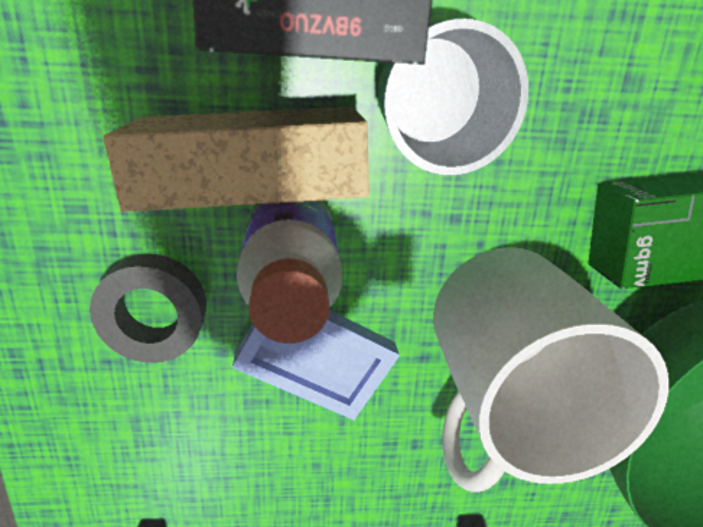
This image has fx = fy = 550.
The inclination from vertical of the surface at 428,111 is 90 degrees.
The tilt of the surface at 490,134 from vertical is 4 degrees.
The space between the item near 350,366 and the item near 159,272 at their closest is 2.5 cm.
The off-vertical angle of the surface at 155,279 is 90 degrees.
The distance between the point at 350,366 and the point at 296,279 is 13.4 cm.
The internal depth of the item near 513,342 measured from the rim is 9.2 cm.
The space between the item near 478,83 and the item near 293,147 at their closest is 0.9 cm.
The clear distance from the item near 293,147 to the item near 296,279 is 0.8 cm.
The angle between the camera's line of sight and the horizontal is 68 degrees.
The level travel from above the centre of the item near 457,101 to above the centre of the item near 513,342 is 13.1 cm.
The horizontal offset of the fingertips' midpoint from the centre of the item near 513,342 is 12.0 cm.
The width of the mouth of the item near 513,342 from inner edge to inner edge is 7.6 cm.
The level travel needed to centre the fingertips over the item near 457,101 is 10.7 cm.
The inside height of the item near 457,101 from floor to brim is 4.6 cm.
